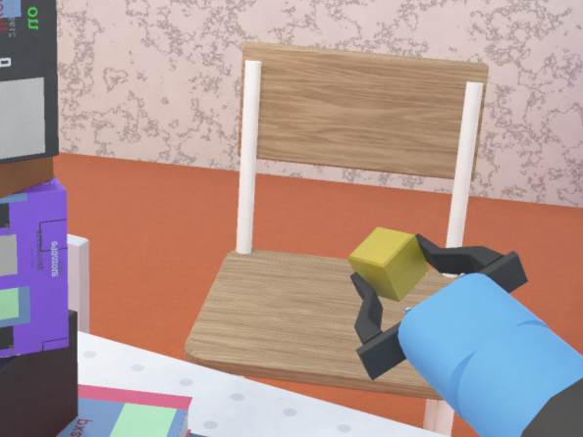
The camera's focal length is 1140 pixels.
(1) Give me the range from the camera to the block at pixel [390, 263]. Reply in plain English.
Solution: I'd say 64 cm.
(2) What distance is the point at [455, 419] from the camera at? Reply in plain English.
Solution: It's about 246 cm away.
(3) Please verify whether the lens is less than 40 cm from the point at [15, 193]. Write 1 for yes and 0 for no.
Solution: 0
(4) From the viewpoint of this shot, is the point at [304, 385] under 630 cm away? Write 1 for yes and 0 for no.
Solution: 1
